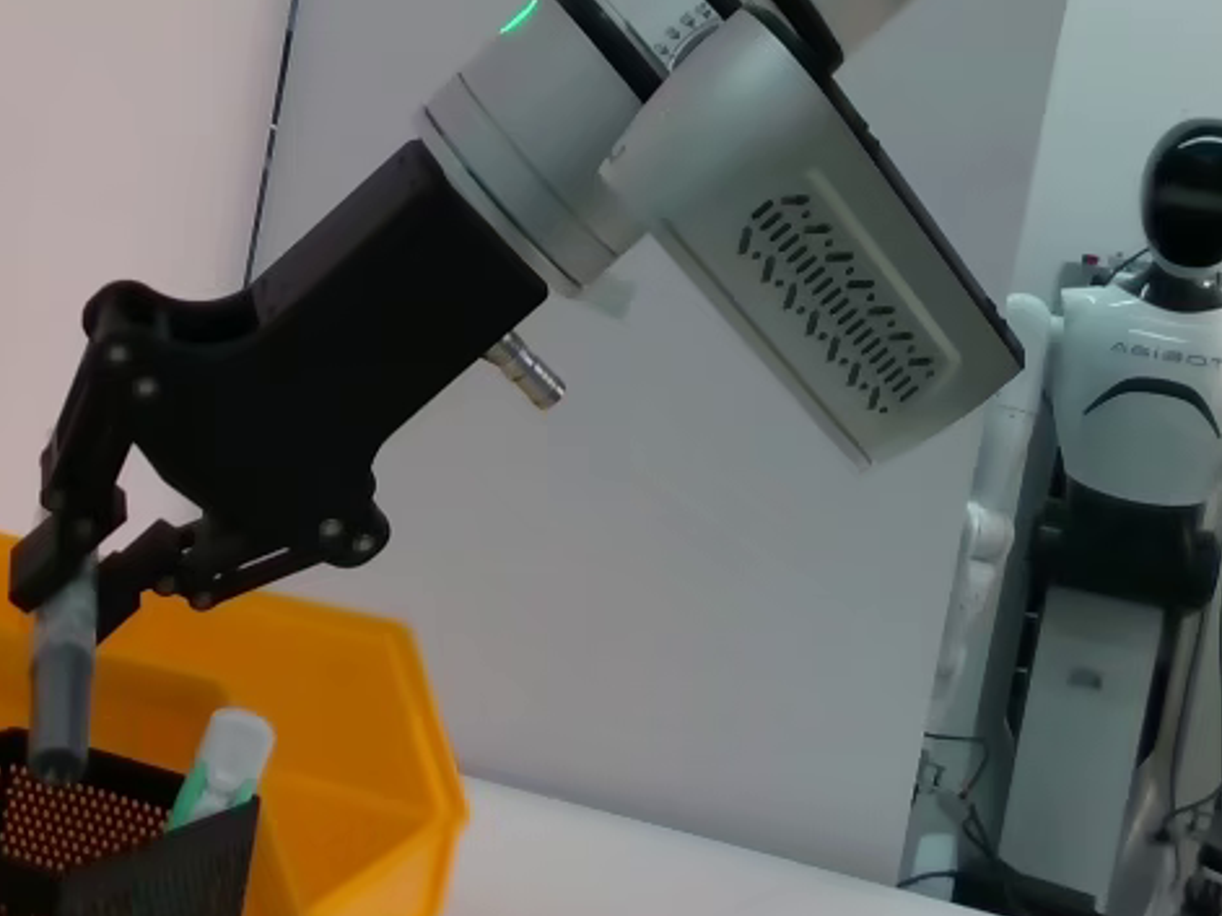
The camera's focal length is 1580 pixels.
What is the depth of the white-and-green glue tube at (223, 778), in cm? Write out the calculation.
Actual size ~ 2.5 cm
Edges: (206, 819), (251, 712)
Size in the image = sqrt((251 - 206)**2 + (819 - 712)**2) = 116 px
Depth = focal length * actual size / size in the image = 1580 * 2.5 / 116 = 34.1 cm
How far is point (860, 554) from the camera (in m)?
0.80
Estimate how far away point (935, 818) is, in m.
2.55
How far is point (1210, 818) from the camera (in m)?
2.36
